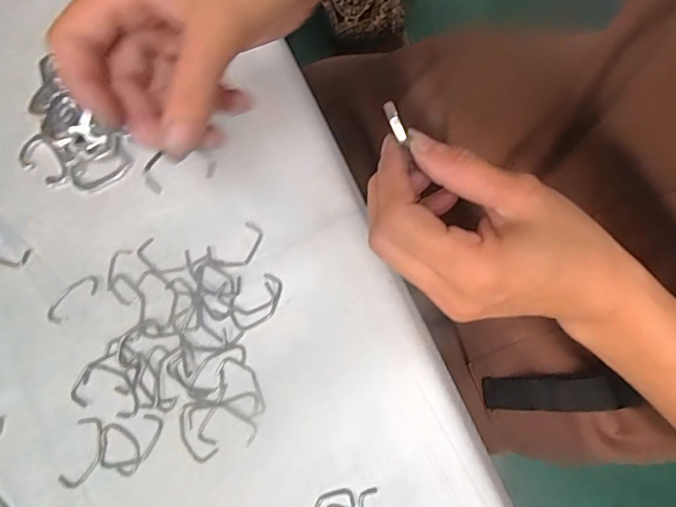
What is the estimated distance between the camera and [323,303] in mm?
325

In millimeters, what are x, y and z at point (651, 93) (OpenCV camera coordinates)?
(205, -105, 322)

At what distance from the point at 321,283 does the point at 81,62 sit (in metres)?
0.177

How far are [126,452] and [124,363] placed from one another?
0.053m

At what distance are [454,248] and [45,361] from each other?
26.8 centimetres

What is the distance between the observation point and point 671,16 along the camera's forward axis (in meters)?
0.352

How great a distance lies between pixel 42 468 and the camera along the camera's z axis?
316mm

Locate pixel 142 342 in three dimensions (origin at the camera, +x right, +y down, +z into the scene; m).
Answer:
(-0.122, 0.056, 0.327)

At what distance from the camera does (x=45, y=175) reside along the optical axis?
356mm

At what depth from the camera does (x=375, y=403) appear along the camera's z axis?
30.9 centimetres

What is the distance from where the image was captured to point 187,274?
33.5 centimetres

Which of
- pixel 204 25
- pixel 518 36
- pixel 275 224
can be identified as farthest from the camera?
pixel 518 36

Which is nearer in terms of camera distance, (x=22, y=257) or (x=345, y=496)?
(x=345, y=496)

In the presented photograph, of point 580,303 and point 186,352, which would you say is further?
point 186,352

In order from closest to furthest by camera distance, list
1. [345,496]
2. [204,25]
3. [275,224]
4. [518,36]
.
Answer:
[204,25]
[345,496]
[275,224]
[518,36]

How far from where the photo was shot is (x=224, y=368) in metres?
0.321

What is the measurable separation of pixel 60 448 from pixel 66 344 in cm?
6.1

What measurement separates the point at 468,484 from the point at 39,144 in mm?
354

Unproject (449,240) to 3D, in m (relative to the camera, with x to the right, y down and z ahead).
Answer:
(0.045, -0.005, 0.205)

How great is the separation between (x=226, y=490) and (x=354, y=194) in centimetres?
19.8

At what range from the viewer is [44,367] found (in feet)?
1.073

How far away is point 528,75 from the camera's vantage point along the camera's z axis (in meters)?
0.431

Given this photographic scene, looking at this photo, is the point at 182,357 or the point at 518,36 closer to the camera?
the point at 182,357
